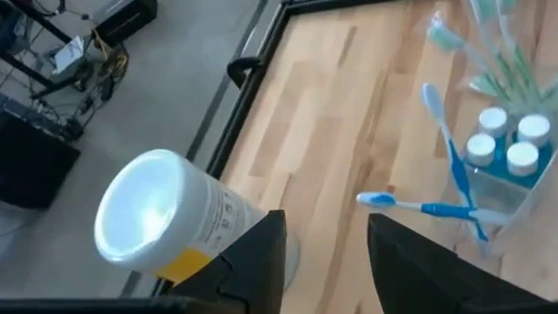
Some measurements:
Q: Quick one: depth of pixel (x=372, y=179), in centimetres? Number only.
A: 44.3
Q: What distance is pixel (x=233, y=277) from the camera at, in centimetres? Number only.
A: 6.6
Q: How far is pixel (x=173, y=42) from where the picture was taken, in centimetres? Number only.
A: 275.0
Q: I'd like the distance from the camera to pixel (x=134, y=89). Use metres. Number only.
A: 2.689
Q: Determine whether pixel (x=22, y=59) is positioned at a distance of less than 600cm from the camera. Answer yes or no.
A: Yes.
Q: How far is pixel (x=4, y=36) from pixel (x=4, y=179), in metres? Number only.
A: 1.476
